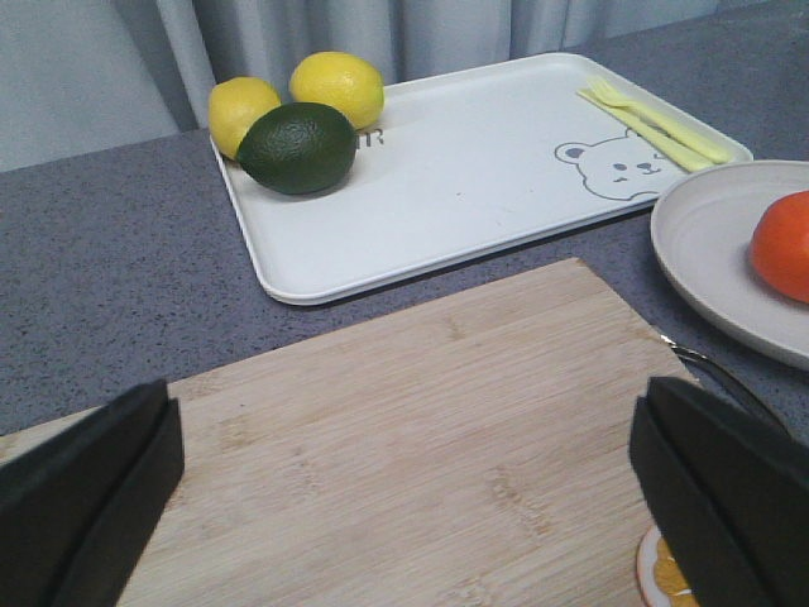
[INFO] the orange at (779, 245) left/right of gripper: right
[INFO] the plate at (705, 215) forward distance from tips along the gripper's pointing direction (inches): 12.5
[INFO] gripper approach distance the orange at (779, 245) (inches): 9.3
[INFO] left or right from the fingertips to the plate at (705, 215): right
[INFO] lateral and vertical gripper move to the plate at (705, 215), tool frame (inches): right by 8.3; down by 1.5
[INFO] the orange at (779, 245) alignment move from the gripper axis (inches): right by 8.4; down by 1.4
